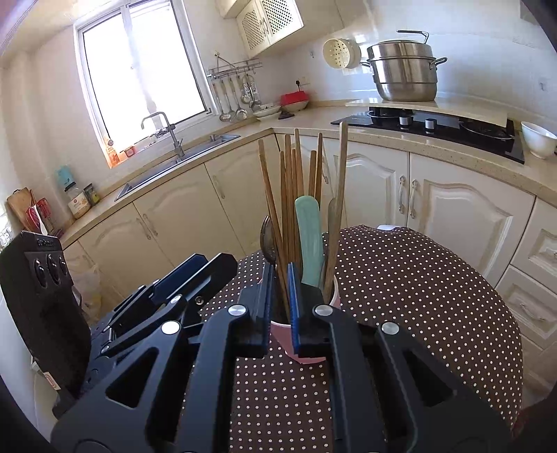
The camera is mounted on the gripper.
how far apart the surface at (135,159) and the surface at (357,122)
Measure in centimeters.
145.9

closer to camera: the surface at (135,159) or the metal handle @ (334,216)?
metal handle @ (334,216)

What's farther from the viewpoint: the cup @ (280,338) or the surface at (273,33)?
surface at (273,33)

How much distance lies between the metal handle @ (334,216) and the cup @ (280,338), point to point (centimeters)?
12.9

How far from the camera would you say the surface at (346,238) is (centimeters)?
38.5

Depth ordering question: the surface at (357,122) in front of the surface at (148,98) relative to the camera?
Yes.

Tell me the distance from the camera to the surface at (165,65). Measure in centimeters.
119.4

